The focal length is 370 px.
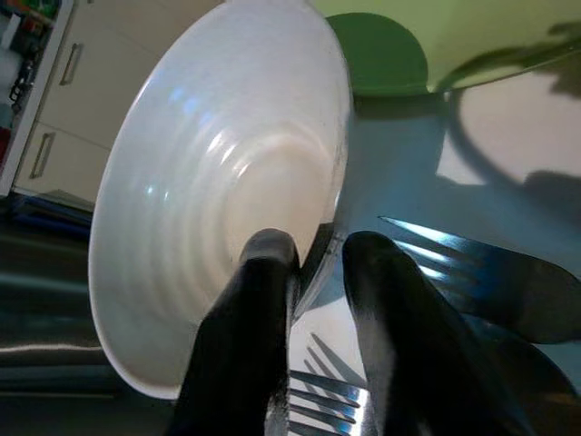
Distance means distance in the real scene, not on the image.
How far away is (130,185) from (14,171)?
1.13m

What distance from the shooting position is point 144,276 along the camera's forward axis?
0.588 feet

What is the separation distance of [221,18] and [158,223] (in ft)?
0.34

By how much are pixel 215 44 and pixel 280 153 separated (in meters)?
0.06

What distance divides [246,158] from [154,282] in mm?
75

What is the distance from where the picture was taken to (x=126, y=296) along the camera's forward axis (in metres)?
0.17

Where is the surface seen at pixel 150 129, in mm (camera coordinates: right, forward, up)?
(-72, 189, 43)

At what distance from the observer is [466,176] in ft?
0.48

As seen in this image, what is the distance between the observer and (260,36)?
14.6 cm

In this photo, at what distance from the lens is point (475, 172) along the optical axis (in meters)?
0.14

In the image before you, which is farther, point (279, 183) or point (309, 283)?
point (279, 183)

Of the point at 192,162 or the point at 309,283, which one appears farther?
the point at 192,162

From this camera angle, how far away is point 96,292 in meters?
0.17

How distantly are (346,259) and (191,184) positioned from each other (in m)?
0.12

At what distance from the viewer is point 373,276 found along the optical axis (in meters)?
0.08

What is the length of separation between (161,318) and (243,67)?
11.8 cm

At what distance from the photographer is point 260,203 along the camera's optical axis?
0.17 m

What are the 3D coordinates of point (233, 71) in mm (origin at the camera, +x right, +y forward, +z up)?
(-26, 167, 64)

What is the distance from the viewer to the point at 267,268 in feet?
0.26

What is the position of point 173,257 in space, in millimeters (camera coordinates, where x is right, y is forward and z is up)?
(-59, 186, -22)

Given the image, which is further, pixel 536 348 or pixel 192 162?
pixel 192 162
